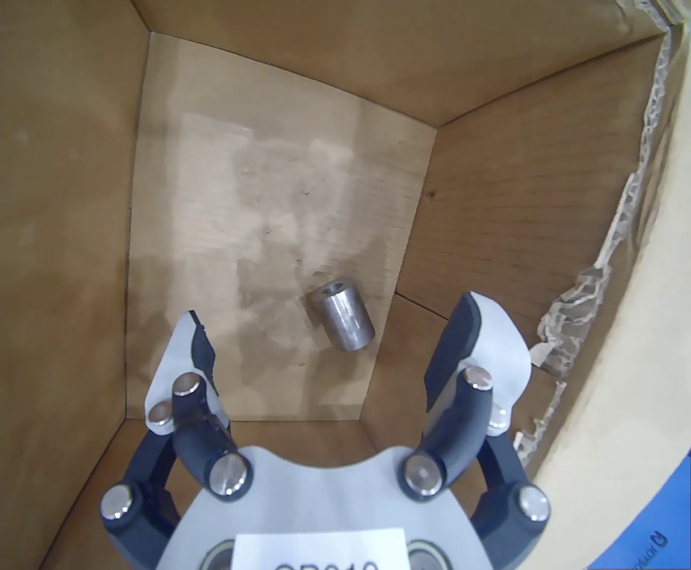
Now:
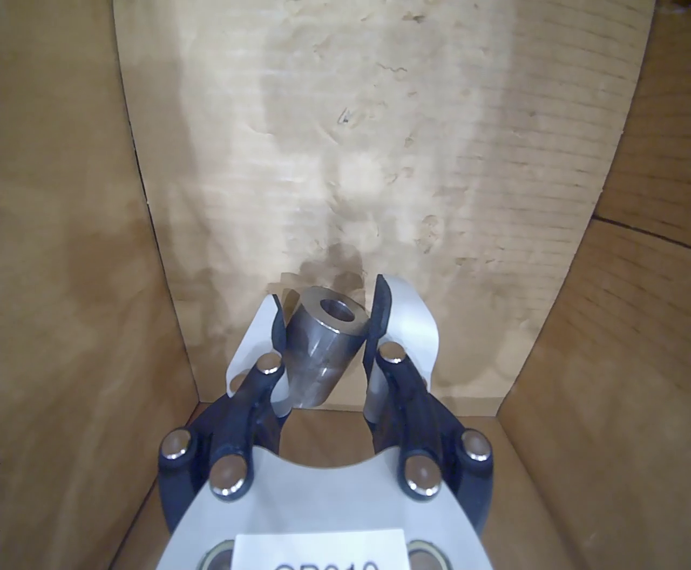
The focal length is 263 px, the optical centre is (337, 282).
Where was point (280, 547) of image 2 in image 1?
on the gripper
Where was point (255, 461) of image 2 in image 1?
on the gripper
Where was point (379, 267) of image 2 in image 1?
[275, 313]
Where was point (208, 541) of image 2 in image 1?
on the gripper
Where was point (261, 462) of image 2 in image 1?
on the gripper
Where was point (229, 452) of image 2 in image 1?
on the gripper
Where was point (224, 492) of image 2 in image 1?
on the gripper
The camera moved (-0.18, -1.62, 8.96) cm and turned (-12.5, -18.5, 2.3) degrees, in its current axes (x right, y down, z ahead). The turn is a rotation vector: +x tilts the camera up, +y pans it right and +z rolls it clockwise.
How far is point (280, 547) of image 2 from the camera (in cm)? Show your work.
Match in image 1: it moves with the camera, so can't triangulate
Depth by eye ≈ 5.3 cm
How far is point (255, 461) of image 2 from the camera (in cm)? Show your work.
Match in image 1: it moves with the camera, so can't triangulate
Depth by eye ≈ 6.5 cm
